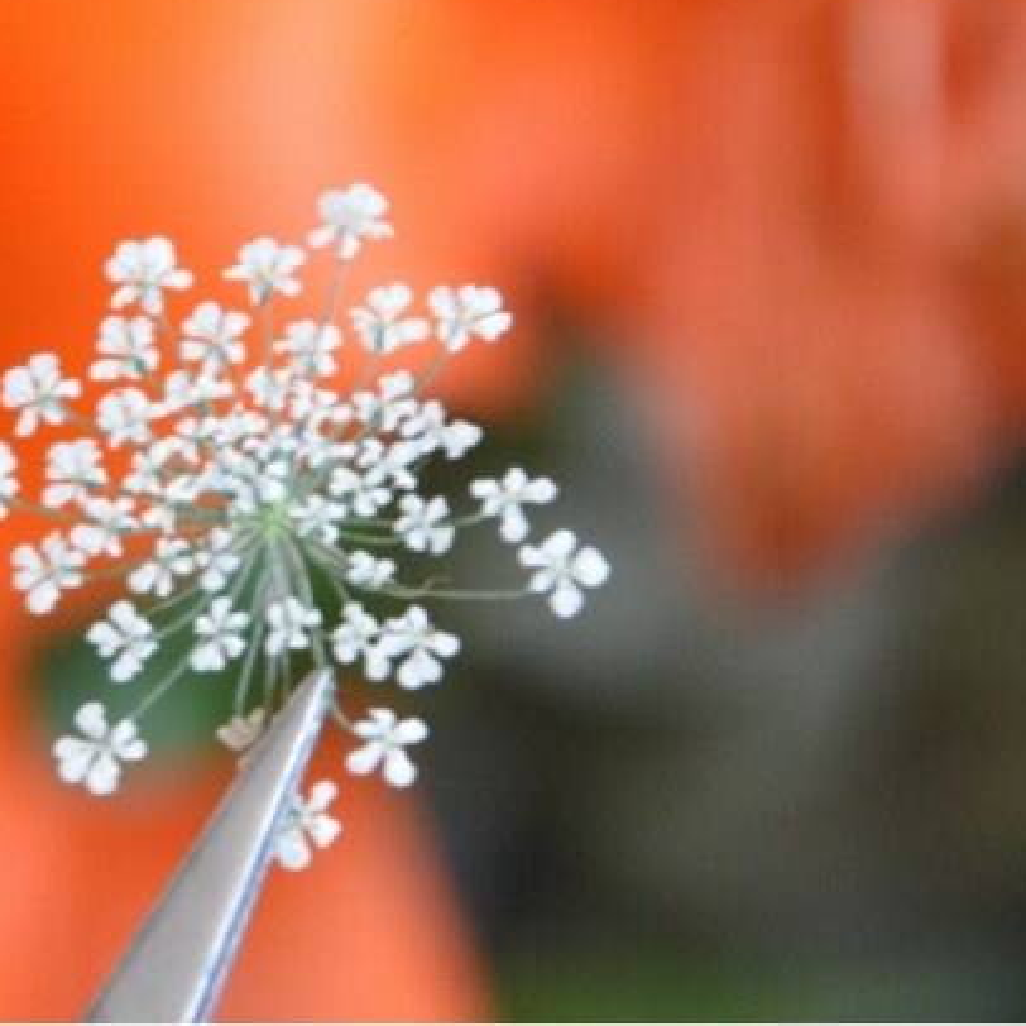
Looking at the picture, what's the actual width of the umbel flower head near (259, 496)? Round it.
Answer:
approximately 2 centimetres
The umbel flower head near (259, 496) — depth? Round it.
Answer:
approximately 9 centimetres
What's the camera's distance to the metal tweezers near (218, 880)? Round it.
Answer:
approximately 9 centimetres
